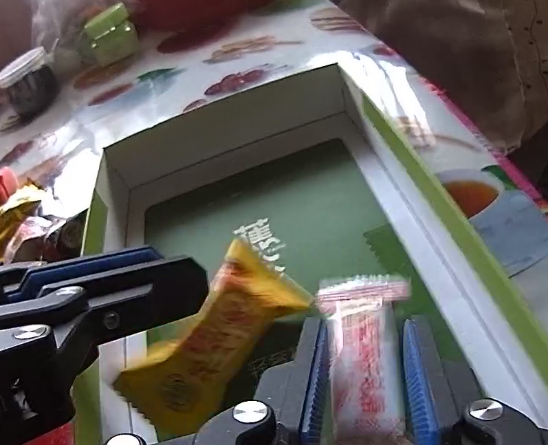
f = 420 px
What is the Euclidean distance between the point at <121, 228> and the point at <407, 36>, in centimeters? 53.4
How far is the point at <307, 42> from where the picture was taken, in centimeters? 34.0
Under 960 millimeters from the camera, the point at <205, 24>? yes
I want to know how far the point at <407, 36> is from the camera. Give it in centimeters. 57.6
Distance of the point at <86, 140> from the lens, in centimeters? 33.1
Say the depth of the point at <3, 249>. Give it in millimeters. 245
